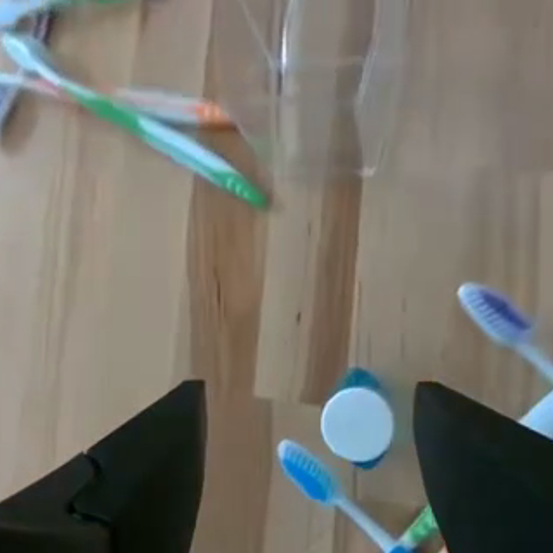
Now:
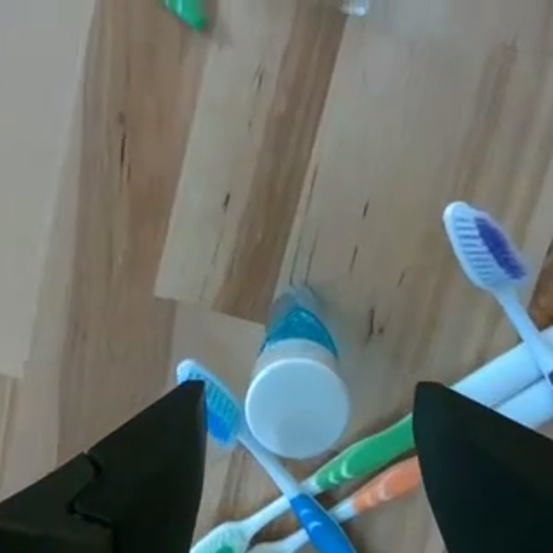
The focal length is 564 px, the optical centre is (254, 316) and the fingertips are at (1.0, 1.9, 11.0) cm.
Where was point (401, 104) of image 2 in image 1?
[413, 226]
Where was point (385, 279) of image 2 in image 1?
[431, 356]
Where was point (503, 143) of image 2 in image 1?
[497, 238]
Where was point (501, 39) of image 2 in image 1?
[476, 168]
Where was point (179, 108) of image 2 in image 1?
[254, 259]
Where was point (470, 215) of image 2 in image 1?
[476, 289]
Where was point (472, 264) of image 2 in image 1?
[490, 326]
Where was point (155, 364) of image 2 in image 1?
[261, 451]
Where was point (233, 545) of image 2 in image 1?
out of view
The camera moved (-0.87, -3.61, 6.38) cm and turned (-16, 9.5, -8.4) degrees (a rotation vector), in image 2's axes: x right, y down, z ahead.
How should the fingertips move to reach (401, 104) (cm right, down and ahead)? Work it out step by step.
In image 1: (413, 226)
Lens distortion: small
Corrected for the turn = (413, 226) rotated by (16, -9.5, 8.4) degrees = (348, 79)
Parallax in x = 348 - 401 = -53 px
Pixels from centre = 348 - 254 = 94 px
Depth = (focal length · move right - pixels from centre · move ahead) / parallax = (564 · (-0.87) - 94 · 6.38) / (-53) = (-490.68 - 599.72) / (-53) = -1090.4 / (-53) = 20.6 cm
Right of the camera = (x - centre x) · depth / focal length = (401 - 254) · 20.6 / 564 = 5.4 cm
Down from the camera = (y - centre y) · depth / focal length = (104 - 316) · 20.6 / 564 = -7.7 cm
Offset = (right, down, depth) - fingertips = (5.4, -7.7, 20.6) - (1.0, 1.9, 11.0) = (4.4, -9.6, 9.6) cm
Would closing now pinch that exact spot? no
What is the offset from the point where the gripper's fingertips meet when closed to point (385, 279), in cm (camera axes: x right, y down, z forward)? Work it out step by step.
In image 1: (431, 356)
Lens distortion: small
Corrected for the turn = (431, 356) rotated by (16, -9.5, 8.4) degrees = (338, 217)
Parallax in y = 217 - 279 = -62 px
Pixels from centre = 217 - 316 = -99 px
Depth = (focal length · move down - pixels from centre · move ahead) / parallax = (564 · (-3.61) - (-99) · 6.38) / (-62) = (-2036.04 - (-631.62)) / (-62) = -1404.42 / (-62) = 22.7 cm
Right of the camera = (x - centre x) · depth / focal length = (385 - 254) · 22.7 / 564 = 5.3 cm
Down from the camera = (y - centre y) · depth / focal length = (279 - 316) · 22.7 / 564 = -1.5 cm
Offset = (right, down, depth) - fingertips = (5.3, -1.5, 22.7) - (1.0, 1.9, 11.0) = (4.3, -3.4, 11.7) cm
Would closing now pinch that exact spot? no
